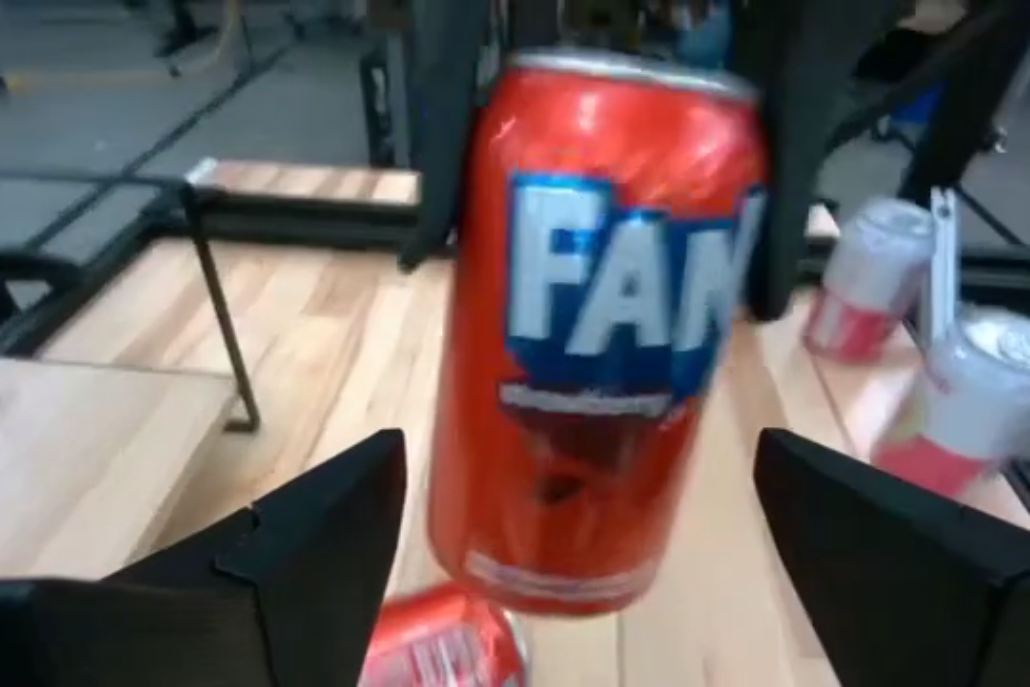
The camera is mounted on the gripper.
the red canned beverage seen at (876,268) longest dimension: 138 mm.
nearer item, the red canned beverage seen at (876,268) vs the can seen at (996,373): The can.
